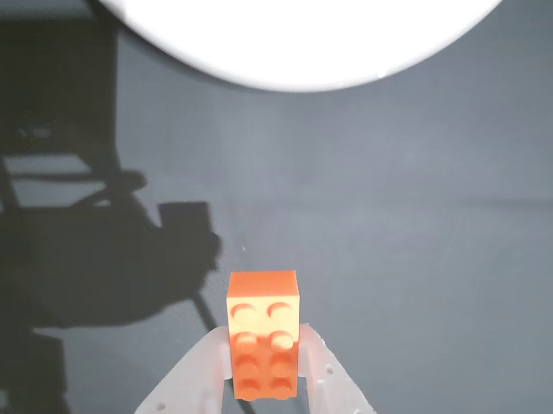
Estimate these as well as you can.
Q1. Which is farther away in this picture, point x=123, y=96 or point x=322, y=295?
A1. point x=322, y=295

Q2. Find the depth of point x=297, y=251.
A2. about 14.5 cm

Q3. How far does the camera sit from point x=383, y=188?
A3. about 14.0 cm

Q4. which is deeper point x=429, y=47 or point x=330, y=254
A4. point x=330, y=254

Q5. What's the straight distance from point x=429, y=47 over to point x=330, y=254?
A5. about 9.1 cm

